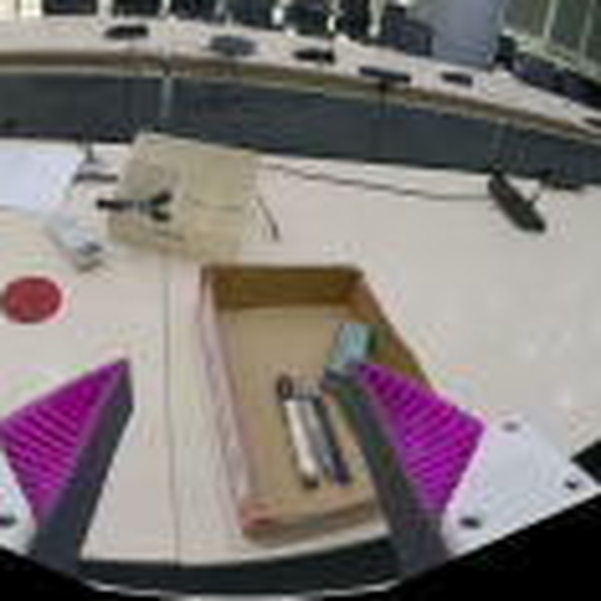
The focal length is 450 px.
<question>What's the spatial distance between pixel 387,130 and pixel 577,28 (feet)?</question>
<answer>25.4 feet</answer>
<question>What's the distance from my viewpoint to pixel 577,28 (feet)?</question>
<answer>20.9 feet</answer>
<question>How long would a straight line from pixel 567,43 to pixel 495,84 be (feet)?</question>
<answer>21.1 feet</answer>
